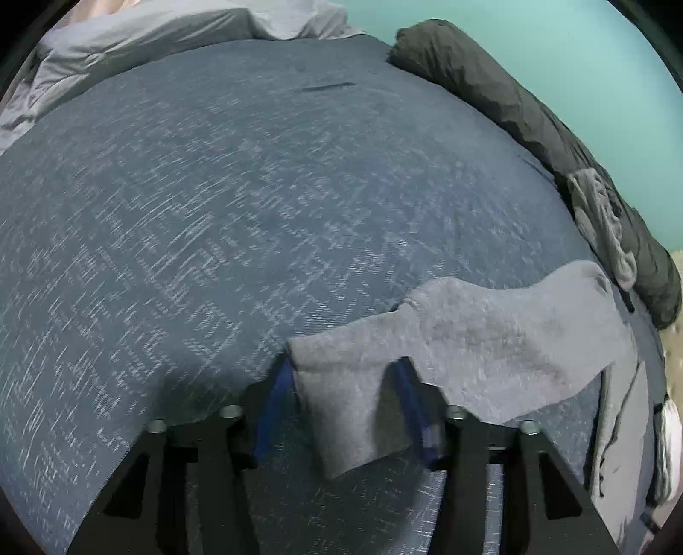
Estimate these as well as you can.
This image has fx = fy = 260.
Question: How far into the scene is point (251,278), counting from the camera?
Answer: Roughly 4.7 in from the viewpoint.

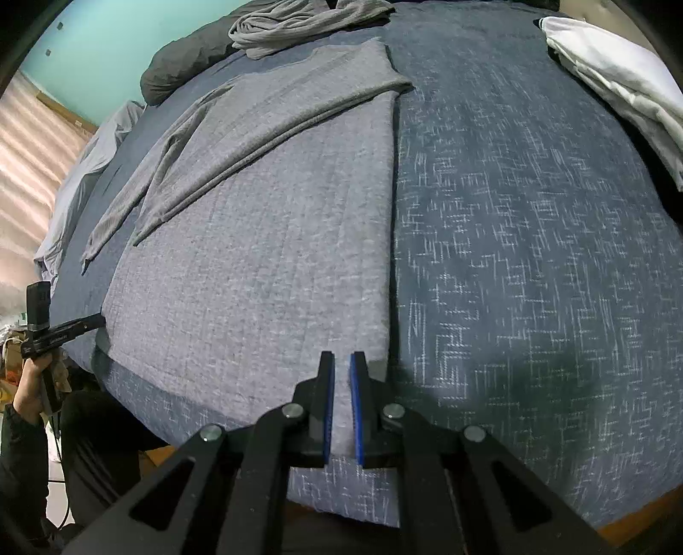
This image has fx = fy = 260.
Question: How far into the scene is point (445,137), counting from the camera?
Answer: Roughly 8.2 in from the viewpoint.

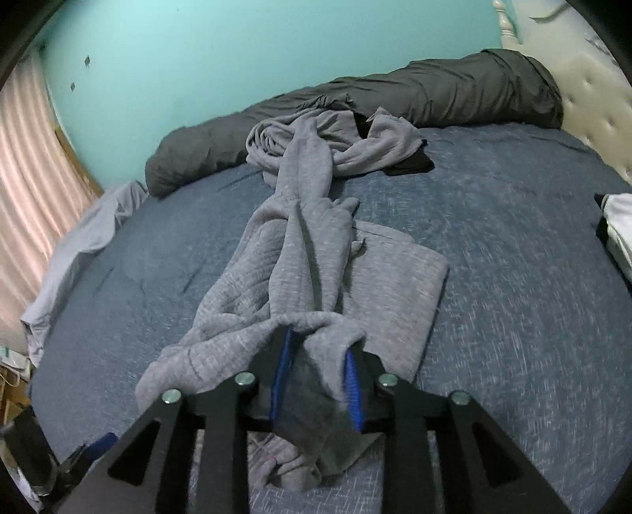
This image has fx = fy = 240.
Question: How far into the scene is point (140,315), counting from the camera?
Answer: Roughly 16.0 in from the viewpoint.

